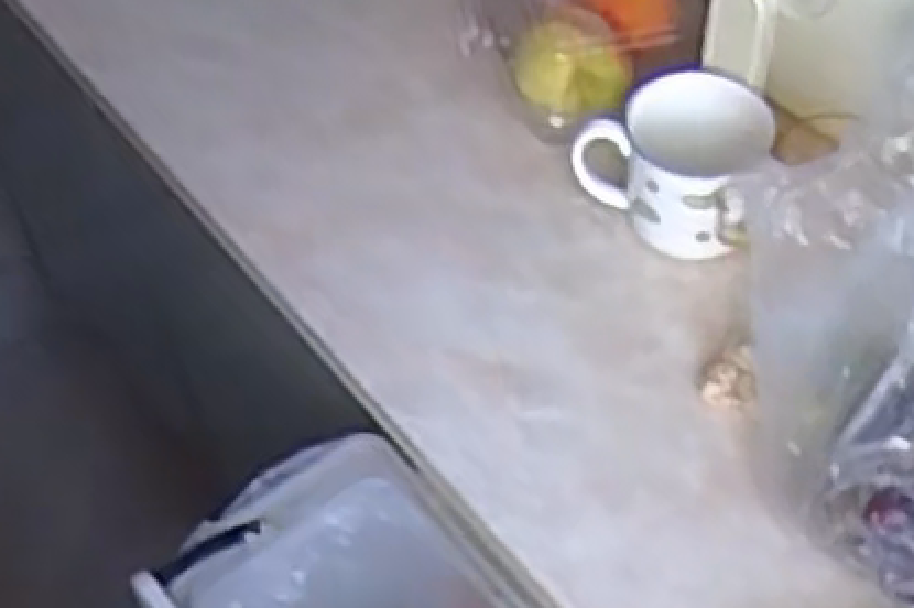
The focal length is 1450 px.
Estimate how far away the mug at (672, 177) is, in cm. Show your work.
Edges: (570, 147), (742, 217)
True span ≈ 10.7 cm
Span in pixels = √((742 - 570)² + (217 - 147)²) = 186 px
Distance from the camera = focal length · true span / span in pixels = 1450 · 10.7 / 186 = 83.4 cm
